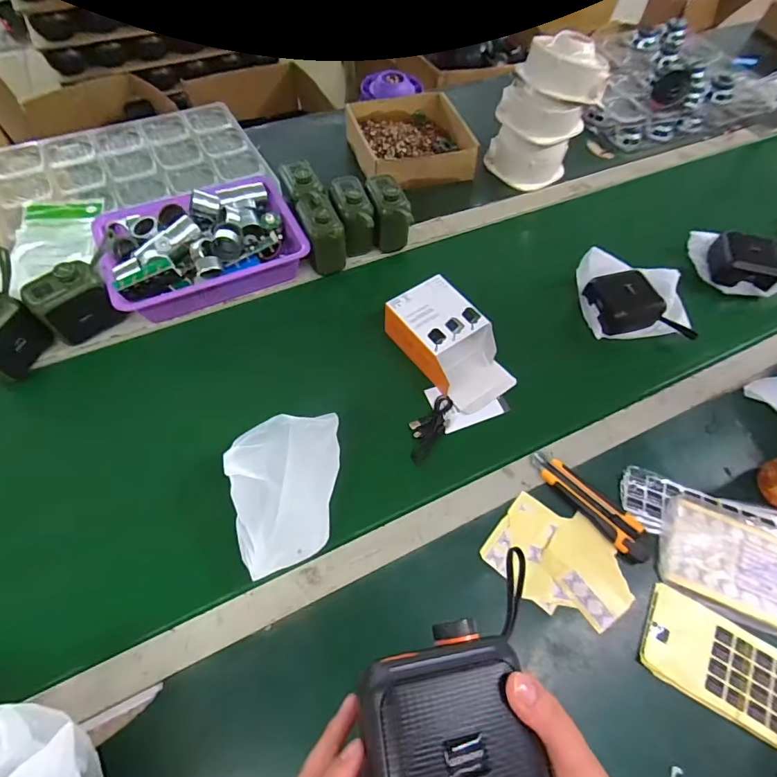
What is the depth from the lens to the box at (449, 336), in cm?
61.7
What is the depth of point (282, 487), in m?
0.459
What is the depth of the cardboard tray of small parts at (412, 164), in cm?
85.6
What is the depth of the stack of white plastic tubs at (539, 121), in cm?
79.7
